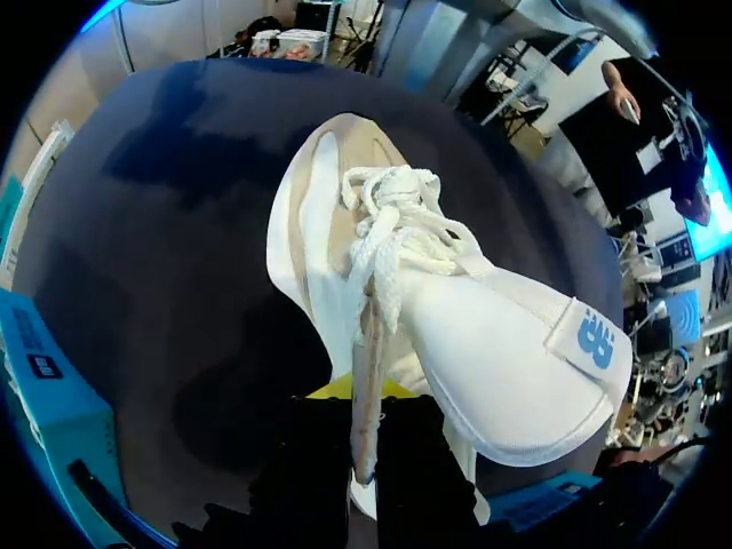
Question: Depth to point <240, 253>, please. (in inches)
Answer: 8.6

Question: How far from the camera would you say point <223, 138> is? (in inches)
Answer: 9.6

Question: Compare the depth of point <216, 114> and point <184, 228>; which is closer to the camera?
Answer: point <184, 228>

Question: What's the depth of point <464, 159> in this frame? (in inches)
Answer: 12.7

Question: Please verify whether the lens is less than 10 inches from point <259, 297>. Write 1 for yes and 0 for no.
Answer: 1

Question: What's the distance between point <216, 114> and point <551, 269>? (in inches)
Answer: 23.1

